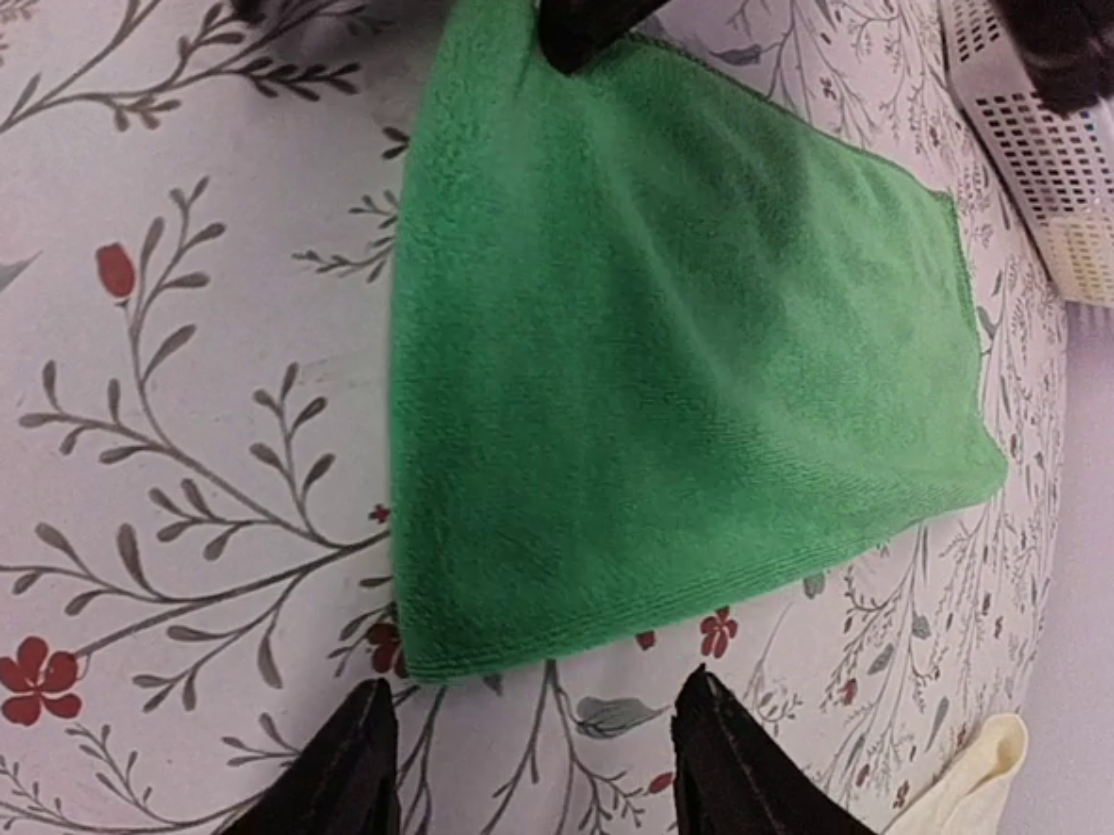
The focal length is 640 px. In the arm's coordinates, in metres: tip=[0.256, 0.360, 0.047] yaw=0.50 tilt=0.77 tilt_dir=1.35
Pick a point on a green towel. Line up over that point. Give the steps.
Green towel: at (687, 334)
Going straight down, the gripper lands at: (445, 652)
Error right in the picture ≈ 0.060 m
Error up in the picture ≈ 0.069 m
Picture right, in the arm's axes = (cos(yaw), sin(yaw)) = (cos(0.50), sin(0.50)) = (0.878, 0.479)
Picture up, in the arm's axes = (-sin(yaw), cos(yaw)) = (-0.479, 0.878)
Move = error right * picture right + error up * picture up = 0.060 * (0.878, 0.479) + 0.069 * (-0.479, 0.878) = (0.020, 0.089) m
Target = tip + move = (0.256, 0.360) + (0.020, 0.089) = (0.276, 0.449) m
Length of the move = sqrt(0.020^2 + 0.089^2) = 0.091 m
Lined up before the move (within 0.02 m)? 0.091 >= 0.02, so no
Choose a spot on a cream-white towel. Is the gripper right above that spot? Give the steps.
Cream-white towel: at (964, 805)
Going straight down, the gripper lands at: (445, 652)
Error right in the picture ≈ 0.325 m
Error up in the picture ≈ -0.194 m
Picture right, in the arm's axes = (cos(yaw), sin(yaw)) = (cos(0.50), sin(0.50)) = (0.878, 0.479)
Picture up, in the arm's axes = (-sin(yaw), cos(yaw)) = (-0.479, 0.878)
Move = error right * picture right + error up * picture up = 0.325 * (0.878, 0.479) + (-0.194) * (-0.479, 0.878) = (0.378, -0.015) m
Target = tip + move = (0.256, 0.360) + (0.378, -0.015) = (0.634, 0.345) m
Length of the move = sqrt(0.378^2 + (-0.015)^2) = 0.378 m
Lined up (within 0.02 m)? 0.378 >= 0.02, so no
